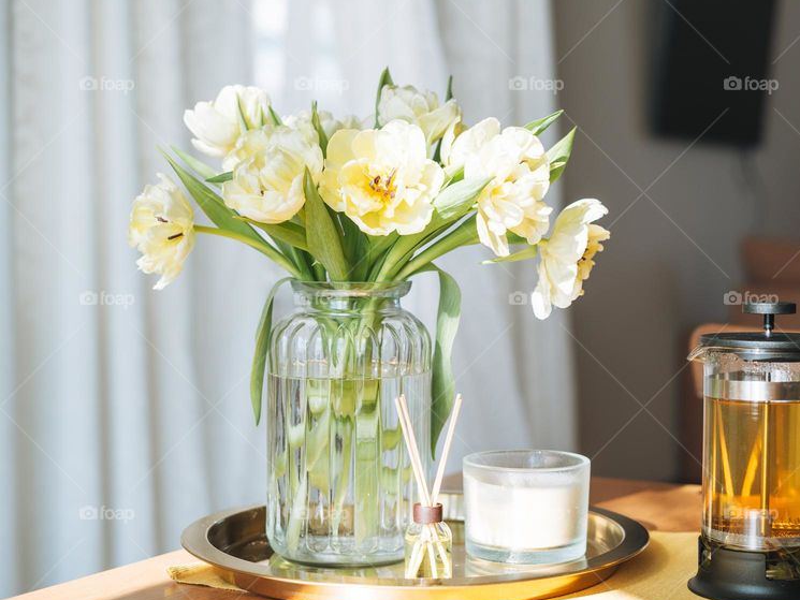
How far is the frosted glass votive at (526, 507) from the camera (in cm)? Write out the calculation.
Opposite edges: (464, 507), (589, 507)
Physical size ≈ 10.5 cm
Size in the image = 589 - 464 = 125 px
Focal length ≈ 1030 px
Distance from the camera = focal length · physical size / size in the image = 1030 · 10.5 / 125 = 86.5 cm
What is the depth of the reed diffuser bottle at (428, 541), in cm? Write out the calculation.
Opposite edges: (428, 504), (430, 578)
Physical size ≈ 6.3 cm
Size in the image = √((430 - 428)² + (578 - 504)²) = 74 px
Distance from the camera = focal length · physical size / size in the image = 1030 · 6.3 / 74 = 87.7 cm
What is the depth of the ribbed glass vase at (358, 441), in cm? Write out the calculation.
Opposite edges: (347, 284), (347, 567)
Physical size ≈ 24.2 cm
Size in the image = 567 - 284 = 283 px
Distance from the camera = focal length · physical size / size in the image = 1030 · 24.2 / 283 = 88.1 cm
